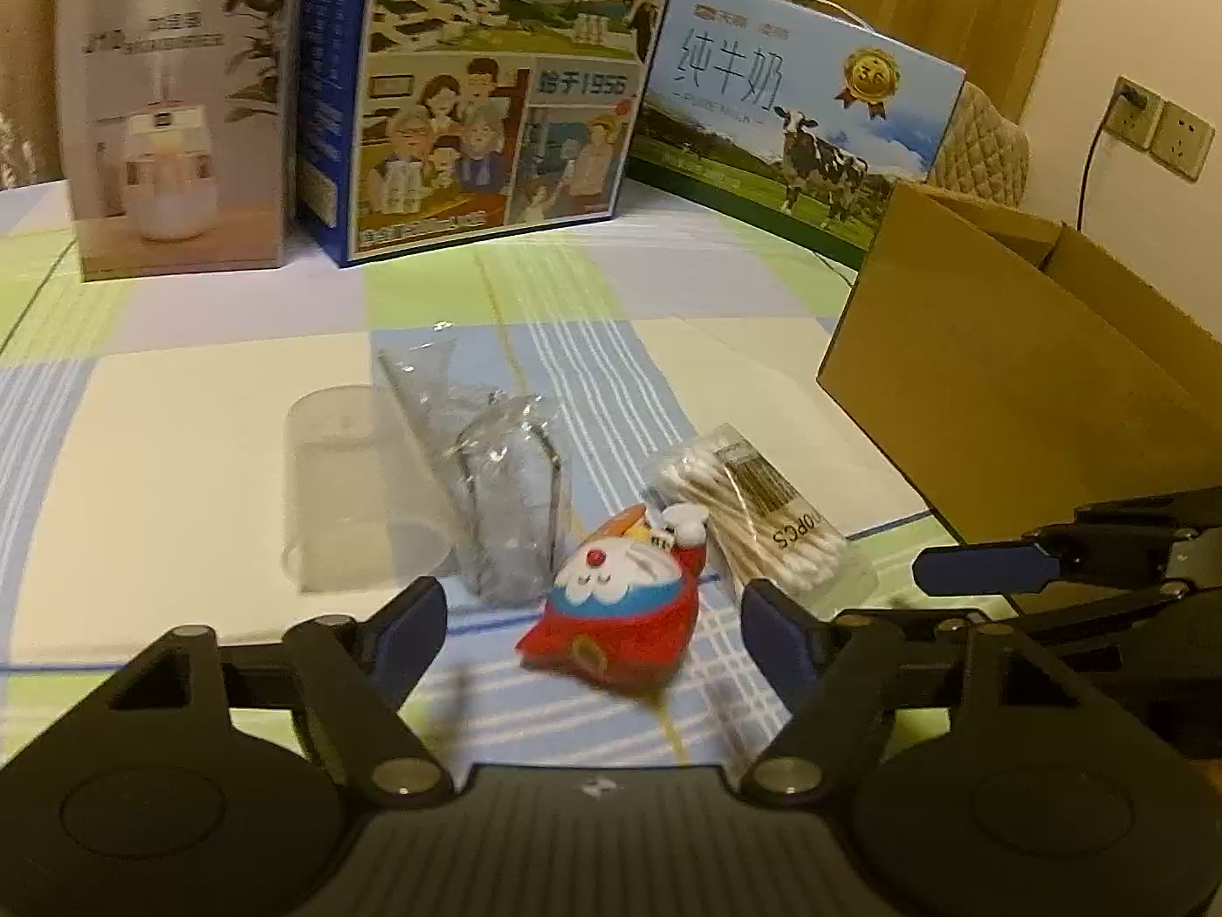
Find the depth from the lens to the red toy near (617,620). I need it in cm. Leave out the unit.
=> 17.8
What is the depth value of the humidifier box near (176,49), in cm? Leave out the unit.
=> 23.8
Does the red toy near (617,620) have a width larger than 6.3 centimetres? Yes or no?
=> no
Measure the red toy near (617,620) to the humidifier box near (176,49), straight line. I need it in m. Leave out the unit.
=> 0.336
